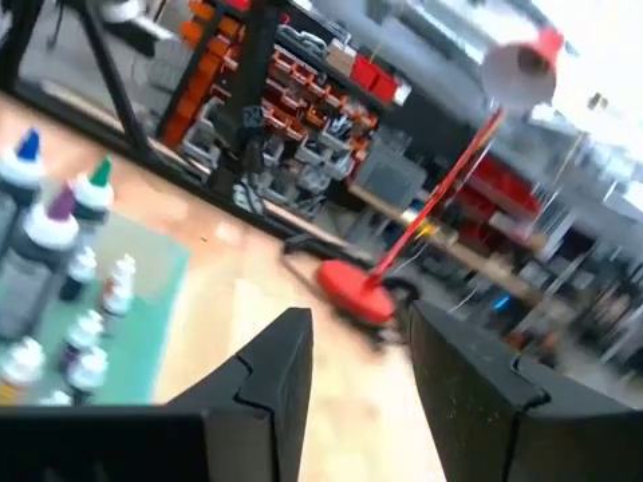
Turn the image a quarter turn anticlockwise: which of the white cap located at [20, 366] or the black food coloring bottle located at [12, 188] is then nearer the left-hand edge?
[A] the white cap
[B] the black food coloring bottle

[B] the black food coloring bottle

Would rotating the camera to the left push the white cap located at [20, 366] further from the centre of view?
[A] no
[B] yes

[A] no

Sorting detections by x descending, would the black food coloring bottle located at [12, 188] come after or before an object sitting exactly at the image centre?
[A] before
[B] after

[B] after

